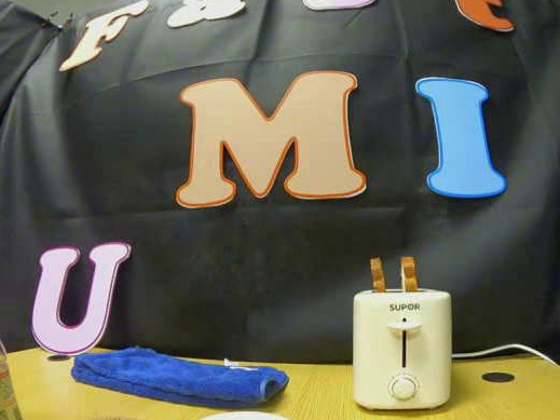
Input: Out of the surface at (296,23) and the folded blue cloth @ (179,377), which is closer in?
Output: The folded blue cloth @ (179,377)
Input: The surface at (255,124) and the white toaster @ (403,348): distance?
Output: 60 cm
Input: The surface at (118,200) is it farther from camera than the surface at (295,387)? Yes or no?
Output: Yes
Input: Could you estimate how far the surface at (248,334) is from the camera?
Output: 72 cm
